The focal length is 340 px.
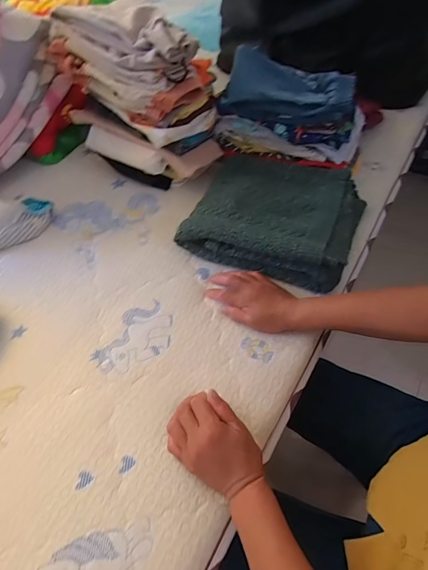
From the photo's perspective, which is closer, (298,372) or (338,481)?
(298,372)

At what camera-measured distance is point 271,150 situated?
0.734 metres

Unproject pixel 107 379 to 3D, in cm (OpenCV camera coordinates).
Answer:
(-15.8, 13.9, 50.8)

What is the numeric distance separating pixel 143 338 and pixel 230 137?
0.486 m

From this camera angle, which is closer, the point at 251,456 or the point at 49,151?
the point at 251,456

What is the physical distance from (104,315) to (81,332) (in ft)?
0.149

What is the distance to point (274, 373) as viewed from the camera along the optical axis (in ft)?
1.637

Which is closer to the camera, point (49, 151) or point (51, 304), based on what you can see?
point (51, 304)

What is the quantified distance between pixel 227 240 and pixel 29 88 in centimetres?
59.4

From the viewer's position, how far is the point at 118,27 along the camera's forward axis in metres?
0.600

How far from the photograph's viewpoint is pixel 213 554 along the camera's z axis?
0.386 metres

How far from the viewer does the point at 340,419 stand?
1.897 ft

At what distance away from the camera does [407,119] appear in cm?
88.4

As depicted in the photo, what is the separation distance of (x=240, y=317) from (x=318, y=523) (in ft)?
1.009

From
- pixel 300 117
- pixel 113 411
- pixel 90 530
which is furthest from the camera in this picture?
pixel 300 117

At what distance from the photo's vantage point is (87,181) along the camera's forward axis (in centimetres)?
80.8

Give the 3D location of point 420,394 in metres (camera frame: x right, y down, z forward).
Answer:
(0.564, 0.300, 0.941)

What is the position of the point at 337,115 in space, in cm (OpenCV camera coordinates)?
(23.8, -32.6, 66.3)

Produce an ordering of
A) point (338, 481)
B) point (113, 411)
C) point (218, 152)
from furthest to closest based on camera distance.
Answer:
1. point (338, 481)
2. point (218, 152)
3. point (113, 411)

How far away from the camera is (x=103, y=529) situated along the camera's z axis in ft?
1.306

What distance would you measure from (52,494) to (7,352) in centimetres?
23.1

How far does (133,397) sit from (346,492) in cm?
65.1

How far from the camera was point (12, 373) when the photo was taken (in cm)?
52.2
